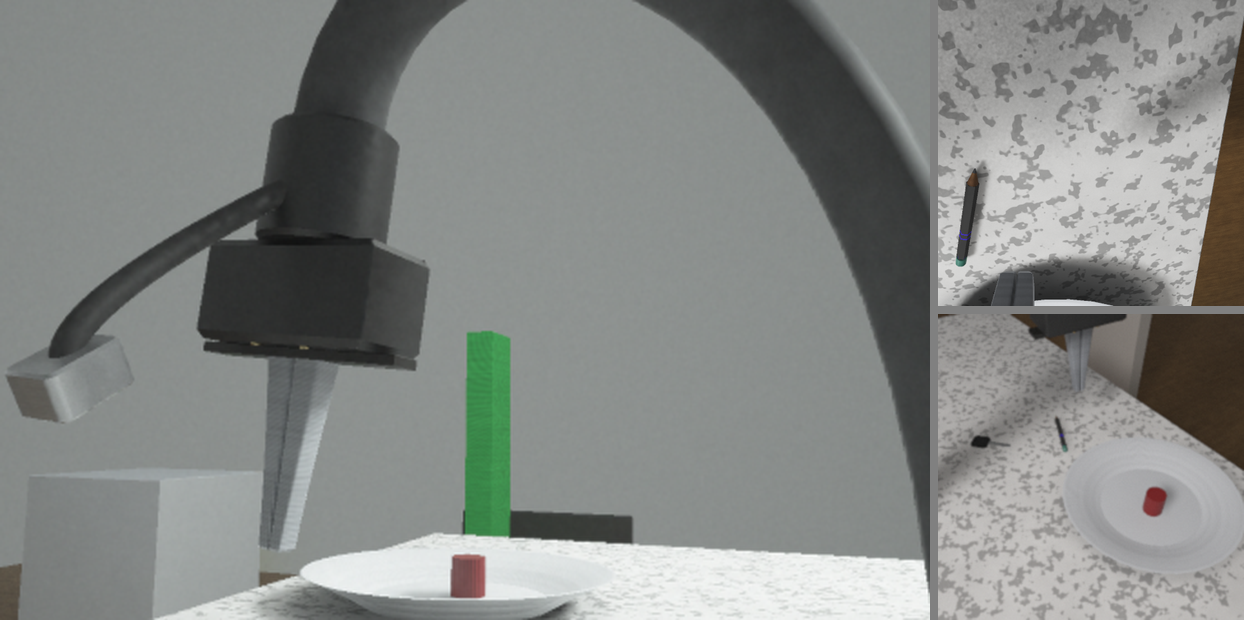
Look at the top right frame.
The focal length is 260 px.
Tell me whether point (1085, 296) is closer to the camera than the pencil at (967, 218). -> No.
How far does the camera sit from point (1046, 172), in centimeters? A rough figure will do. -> Point (1046, 172) sits about 17 cm away.
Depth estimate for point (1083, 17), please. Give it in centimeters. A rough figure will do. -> About 12 cm from the camera.
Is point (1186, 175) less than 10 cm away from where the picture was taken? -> No.
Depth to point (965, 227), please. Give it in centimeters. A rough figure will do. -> Depth: 17 cm.
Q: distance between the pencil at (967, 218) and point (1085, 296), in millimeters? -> Roughly 150 mm.
